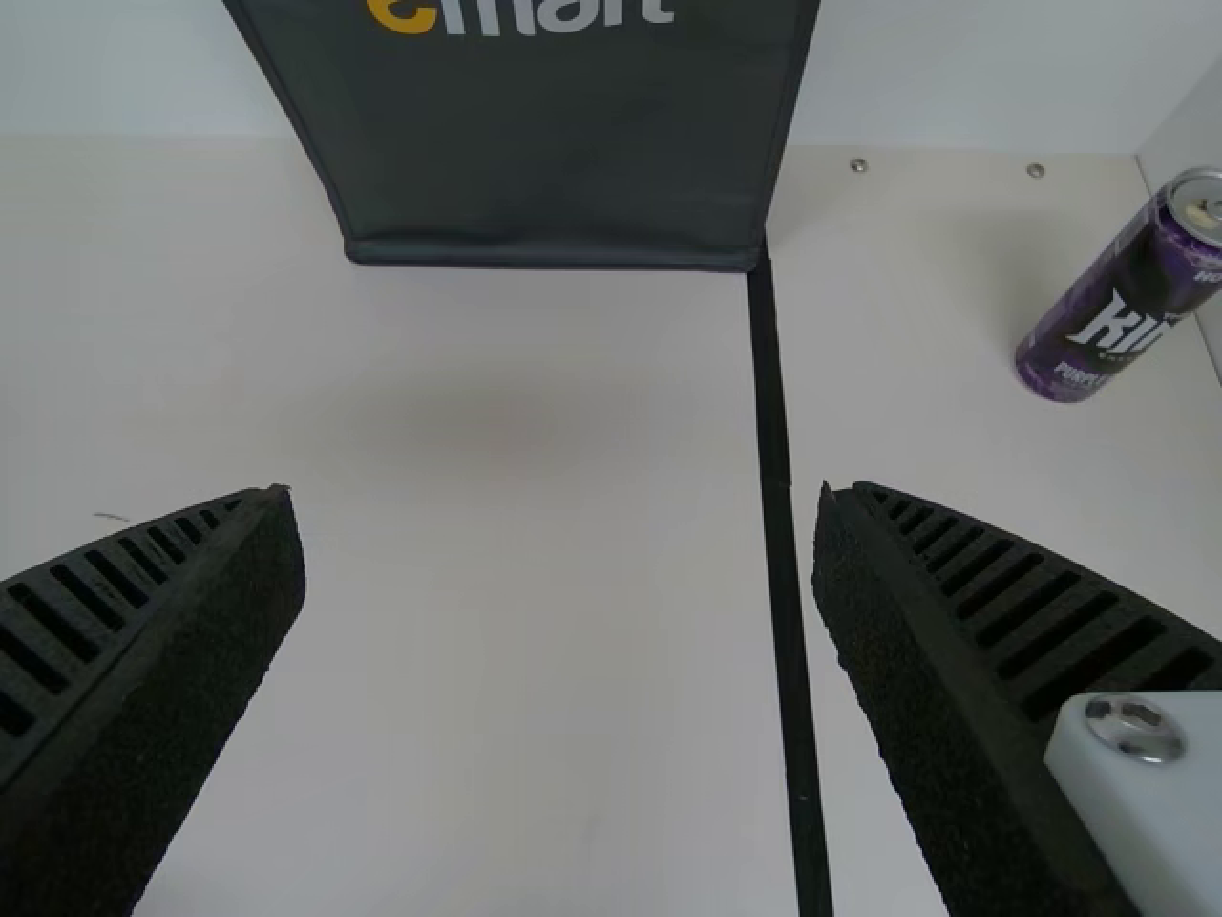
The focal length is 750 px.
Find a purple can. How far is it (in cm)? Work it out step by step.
Location: (1127, 297)
Endpoints: (1101, 256), (1173, 324)
Apparent span = sqrt((1173 - 1101)^2 + (324 - 256)^2) = 99 px
Real span: about 5.3 cm
Depth = focal length * real span / apparent span = 750 * 5.3 / 99 = 40.2 cm
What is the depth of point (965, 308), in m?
0.53
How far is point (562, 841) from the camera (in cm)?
38.4
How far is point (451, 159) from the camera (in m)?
0.46
